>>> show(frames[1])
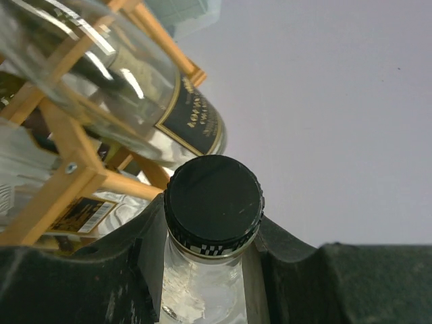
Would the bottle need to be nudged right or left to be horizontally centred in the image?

right

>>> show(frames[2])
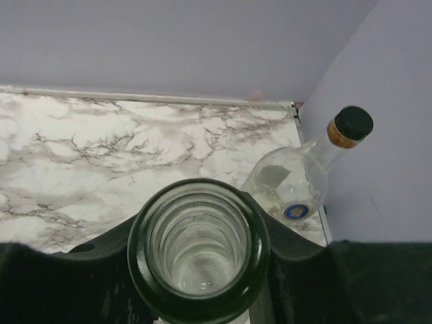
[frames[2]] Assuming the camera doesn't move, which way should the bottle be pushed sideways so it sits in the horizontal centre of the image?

left

